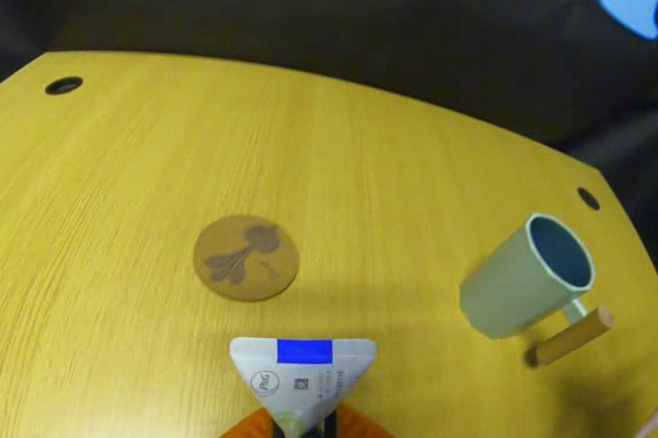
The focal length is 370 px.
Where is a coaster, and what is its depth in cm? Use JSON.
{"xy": [247, 261], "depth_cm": 26.7}
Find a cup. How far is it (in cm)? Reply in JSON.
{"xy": [530, 279], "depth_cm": 21.8}
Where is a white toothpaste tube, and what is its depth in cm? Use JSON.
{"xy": [298, 372], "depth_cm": 12.4}
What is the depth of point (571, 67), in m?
0.389
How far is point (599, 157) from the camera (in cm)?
52.2
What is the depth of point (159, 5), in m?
0.355
